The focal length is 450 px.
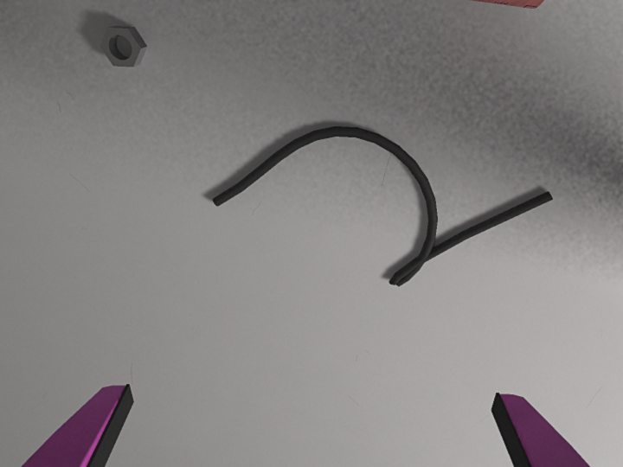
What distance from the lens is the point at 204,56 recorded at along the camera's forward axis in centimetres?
20.9

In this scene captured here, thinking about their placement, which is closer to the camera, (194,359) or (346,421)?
(194,359)

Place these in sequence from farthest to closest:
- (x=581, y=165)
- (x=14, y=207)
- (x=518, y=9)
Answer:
(x=14, y=207), (x=581, y=165), (x=518, y=9)

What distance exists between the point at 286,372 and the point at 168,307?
0.091 meters

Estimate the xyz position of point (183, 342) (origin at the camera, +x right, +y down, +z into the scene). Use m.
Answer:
(-0.085, 0.073, 0.298)

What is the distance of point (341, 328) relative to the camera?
11.30 inches

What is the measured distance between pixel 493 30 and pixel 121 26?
16.6 centimetres

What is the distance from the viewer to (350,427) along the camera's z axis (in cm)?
33.4

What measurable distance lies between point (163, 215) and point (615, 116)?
236 millimetres

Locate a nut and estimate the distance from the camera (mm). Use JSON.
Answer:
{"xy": [112, 48], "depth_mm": 204}

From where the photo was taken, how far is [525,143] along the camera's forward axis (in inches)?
8.81

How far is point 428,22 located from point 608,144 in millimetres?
110

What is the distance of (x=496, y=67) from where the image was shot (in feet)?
0.677

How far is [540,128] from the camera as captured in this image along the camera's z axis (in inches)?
8.64

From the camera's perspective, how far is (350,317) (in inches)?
11.12

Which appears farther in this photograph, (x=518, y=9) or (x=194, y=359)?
(x=194, y=359)

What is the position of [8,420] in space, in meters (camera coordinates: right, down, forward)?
(-0.233, 0.144, 0.345)

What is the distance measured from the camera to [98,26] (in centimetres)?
20.4
